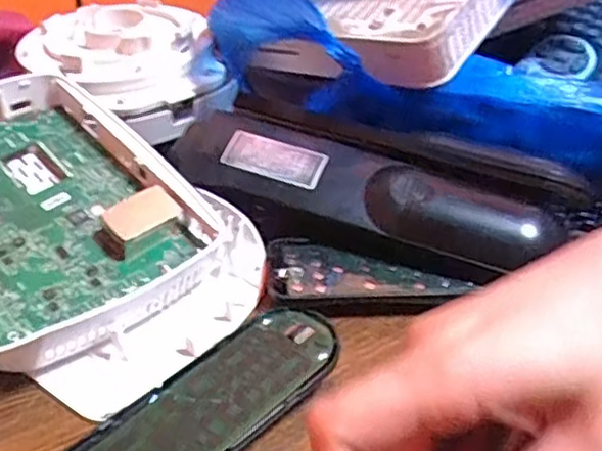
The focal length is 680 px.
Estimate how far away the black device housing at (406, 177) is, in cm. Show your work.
Opposite edges: (168, 150), (570, 236)
Actual size ≈ 21.9 cm
Apparent size = √((570 − 168)² + (236 − 150)²) = 411 px
Distance from the camera = focal length × actual size / apparent size = 680 × 21.9 / 411 = 36.2 cm
